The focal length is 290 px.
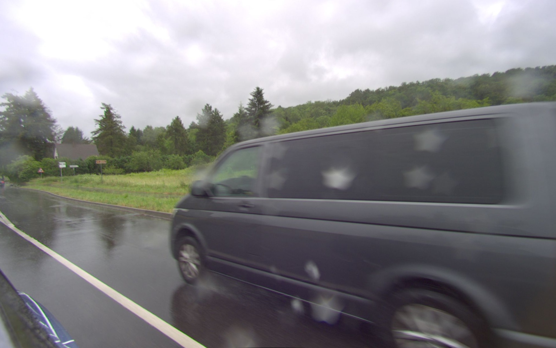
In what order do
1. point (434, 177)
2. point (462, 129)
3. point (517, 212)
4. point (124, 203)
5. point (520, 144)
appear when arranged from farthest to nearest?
1. point (462, 129)
2. point (520, 144)
3. point (434, 177)
4. point (124, 203)
5. point (517, 212)

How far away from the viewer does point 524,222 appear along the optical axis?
1.65 m

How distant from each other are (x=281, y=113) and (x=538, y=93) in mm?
1889

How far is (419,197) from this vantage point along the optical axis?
2.00m

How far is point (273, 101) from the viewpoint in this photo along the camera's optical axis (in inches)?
117

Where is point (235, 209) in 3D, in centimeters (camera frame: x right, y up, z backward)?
(-115, -108, -883)

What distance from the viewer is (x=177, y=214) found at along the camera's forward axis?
32.1 feet

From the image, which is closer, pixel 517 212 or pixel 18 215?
pixel 517 212

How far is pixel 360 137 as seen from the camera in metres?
52.2

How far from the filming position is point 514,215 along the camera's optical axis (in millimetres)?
1681

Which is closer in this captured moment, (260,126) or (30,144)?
(260,126)

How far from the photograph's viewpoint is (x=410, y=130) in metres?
54.0

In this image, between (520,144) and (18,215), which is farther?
(520,144)

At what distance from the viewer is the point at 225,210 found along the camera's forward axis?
9155 millimetres

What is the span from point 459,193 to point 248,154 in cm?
5912

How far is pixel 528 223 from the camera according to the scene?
5.27 feet

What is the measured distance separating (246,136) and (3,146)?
211ft

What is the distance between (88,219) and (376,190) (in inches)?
415

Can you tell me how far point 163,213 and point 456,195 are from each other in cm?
1007

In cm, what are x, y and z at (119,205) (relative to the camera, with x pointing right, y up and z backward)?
(-705, -143, -1320)

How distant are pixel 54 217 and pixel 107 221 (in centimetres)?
2563

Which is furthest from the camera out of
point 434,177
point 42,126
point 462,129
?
point 42,126

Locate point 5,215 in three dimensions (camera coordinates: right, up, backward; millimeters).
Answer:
(-9446, -1433, -10172)
